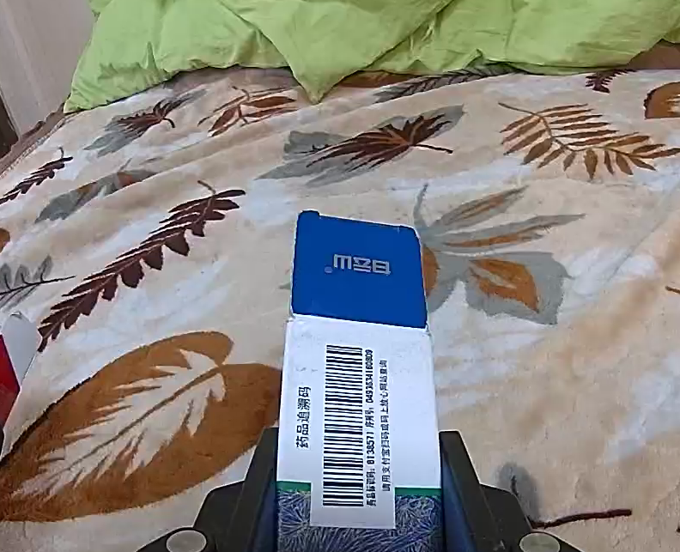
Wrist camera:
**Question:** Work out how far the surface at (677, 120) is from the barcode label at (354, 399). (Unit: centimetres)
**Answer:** ~44.9 centimeters

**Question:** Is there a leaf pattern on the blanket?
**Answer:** Yes, the blanket is printed with leaves.

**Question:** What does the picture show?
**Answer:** A black gripper holds a blue and white box with a barcode label above a leaf-patterned blanket.

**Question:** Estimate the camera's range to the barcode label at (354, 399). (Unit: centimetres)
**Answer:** ~10.9 centimeters

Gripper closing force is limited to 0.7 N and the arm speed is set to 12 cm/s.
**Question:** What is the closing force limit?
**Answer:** The closing force limit is 0.7 N.

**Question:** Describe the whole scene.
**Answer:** A cream blanket printed with brown, orange and grey leaves is spread out, with bright green fabric along the far edge. In the foreground, a box with a blue end and a white barcode label sits between black gripper fingers. Part of a red and white object is visible at the left edge.

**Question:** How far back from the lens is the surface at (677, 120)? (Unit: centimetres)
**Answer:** ~39.3 centimeters

